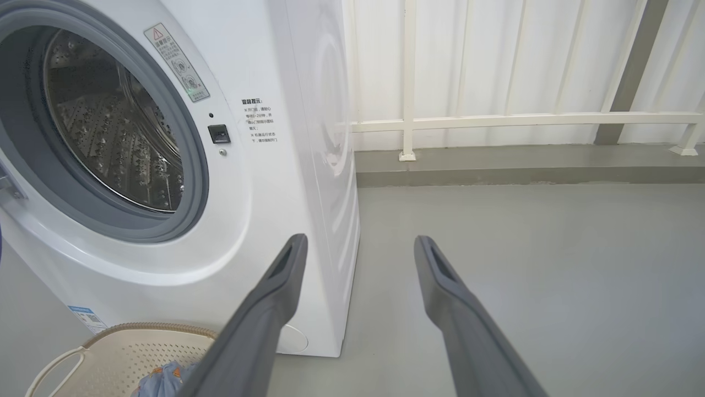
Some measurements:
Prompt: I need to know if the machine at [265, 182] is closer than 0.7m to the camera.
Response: Yep.

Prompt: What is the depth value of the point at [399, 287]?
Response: 0.65m.

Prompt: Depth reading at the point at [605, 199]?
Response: 0.86m.

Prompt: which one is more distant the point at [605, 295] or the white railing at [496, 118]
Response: The white railing at [496, 118].

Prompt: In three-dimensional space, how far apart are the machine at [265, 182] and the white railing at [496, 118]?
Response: 0.98m.

